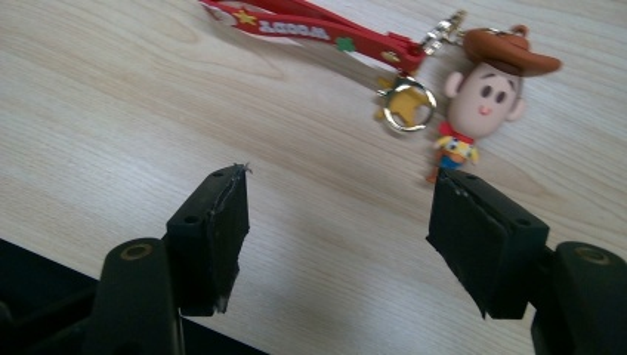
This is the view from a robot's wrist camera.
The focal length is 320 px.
(1) distance from camera to the surface at (x=85, y=258) in cm?
Solution: 16.6 cm.
(2) distance camera the cowboy keychain near (x=479, y=101)
I need it in cm.
Solution: 13.9 cm.
(3) For this image, determine the depth of the surface at (x=435, y=329). I need it in cm.
Solution: 16.2 cm.
(4) Say how far the surface at (x=85, y=258) is from the cowboy keychain near (x=479, y=101). I need it in cm.
Solution: 20.7 cm.
(5) More than 8 cm between the camera and the surface at (x=342, y=302)? Reply YES or NO.
Solution: YES.
